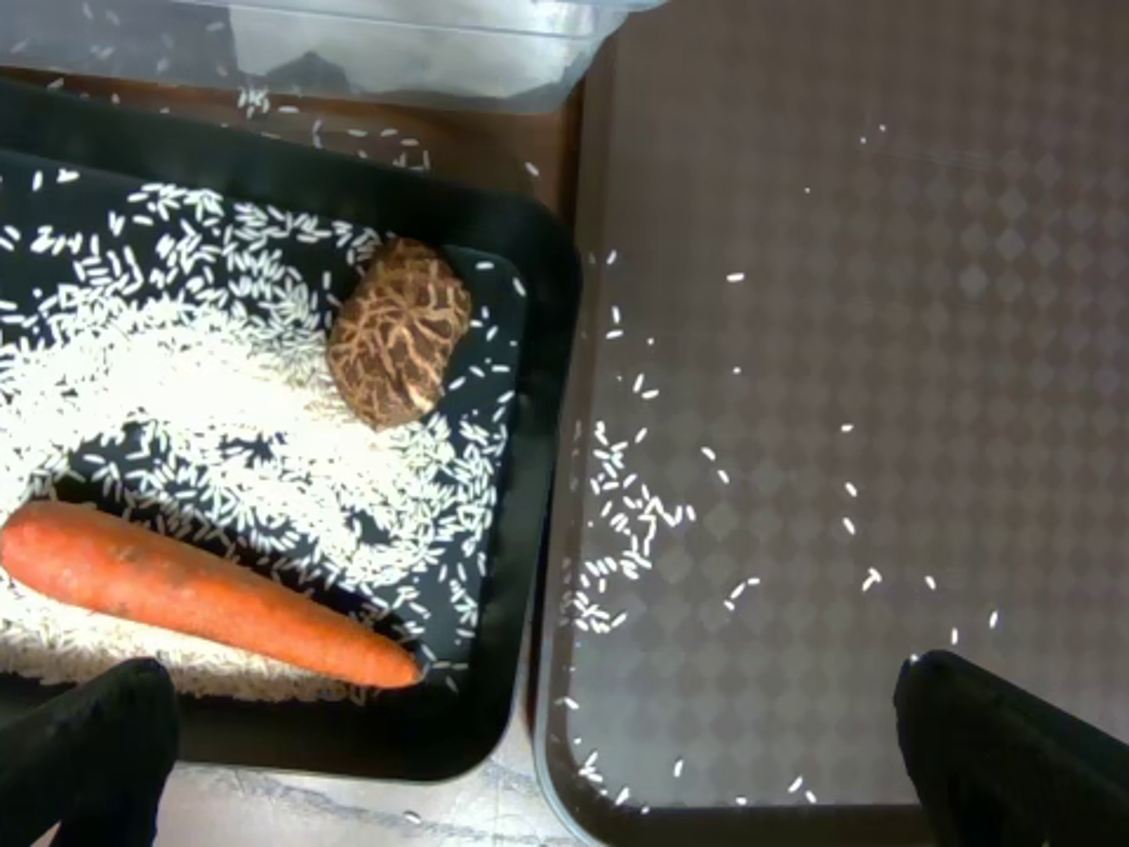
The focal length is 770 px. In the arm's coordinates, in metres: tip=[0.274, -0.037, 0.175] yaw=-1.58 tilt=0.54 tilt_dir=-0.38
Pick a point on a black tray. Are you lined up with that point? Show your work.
Black tray: at (422, 732)
Spot straight below the gripper: (428, 542)
Offset right in the image ~ -0.001 m
Offset up in the image ~ -0.065 m
Image right, in the arm's axes = (cos(yaw), sin(yaw)) = (cos(-1.58), sin(-1.58)) = (-0.009, -1.000)
Image up, in the arm's axes = (-sin(yaw), cos(yaw)) = (1.000, -0.009)
Move = offset right * image right + offset up * image up = -0.001 * (-0.009, -1.000) + (-0.065) * (1.000, -0.009) = (-0.065, 0.002) m
New position = tip + move = (0.274, -0.037) + (-0.065, 0.002) = (0.209, -0.035) m
Length of the move = sqrt((-0.065)**2 + 0.002**2) = 0.065 m
Lined up (within 0.02 m)? 0.065 >= 0.02, so no
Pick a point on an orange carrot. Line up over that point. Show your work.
Orange carrot: at (76, 554)
Spot straight below the gripper: (428, 542)
Offset right in the image ~ -0.107 m
Offset up in the image ~ 0.001 m
Image right, in the arm's axes = (cos(yaw), sin(yaw)) = (cos(-1.58), sin(-1.58)) = (-0.009, -1.000)
Image up, in the arm's axes = (-sin(yaw), cos(yaw)) = (1.000, -0.009)
Move = offset right * image right + offset up * image up = -0.107 * (-0.009, -1.000) + 0.001 * (1.000, -0.009) = (0.002, 0.107) m
New position = tip + move = (0.274, -0.037) + (0.002, 0.107) = (0.276, 0.070) m
Length of the move = sqrt(0.002**2 + 0.107**2) = 0.107 m
Already lined up (within 0.02 m)? 0.107 >= 0.02, so no
